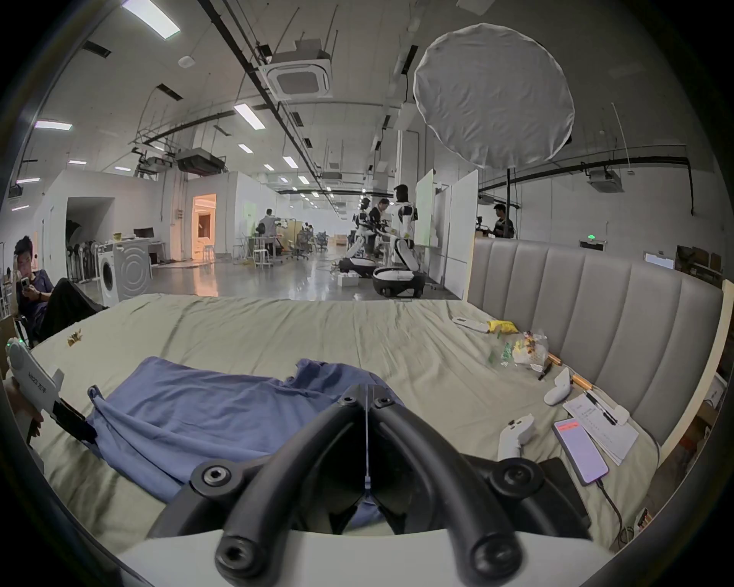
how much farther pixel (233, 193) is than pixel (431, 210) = 7ft
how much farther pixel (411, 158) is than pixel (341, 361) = 16ft
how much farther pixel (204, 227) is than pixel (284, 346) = 17ft
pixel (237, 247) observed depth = 20ft
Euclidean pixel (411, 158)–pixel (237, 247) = 19ft
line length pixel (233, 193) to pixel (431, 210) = 20ft
